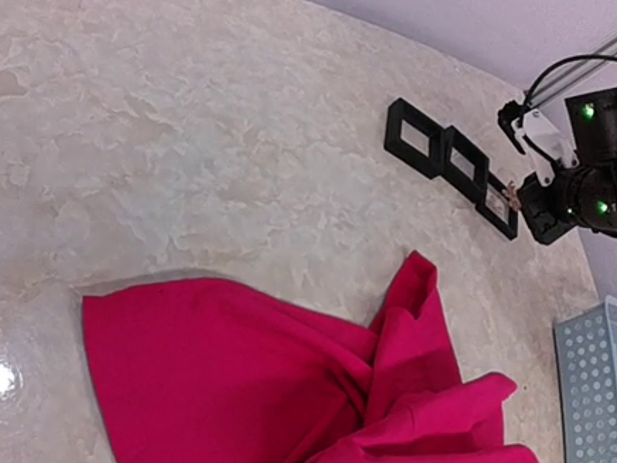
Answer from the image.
1. Which of pixel (555, 223) and pixel (112, 68) is at the front, depth-wise? Tell me briefly.
Pixel (112, 68) is nearer.
2. Looking at this photo, what's the depth of pixel (95, 431)? Tell me briefly.
It's 25.9 centimetres away.
3. At what distance from the camera does pixel (439, 266) appear? Tell me briefly.
Estimated at 48.1 centimetres.
4. How far do you reckon pixel (606, 33) is from pixel (95, 431)? Tell me briefly.
My estimate is 88.7 centimetres.
5. How far is pixel (314, 71) from where the picture was taken? Tell me briefly.
It's roughly 49.8 centimetres from the lens.
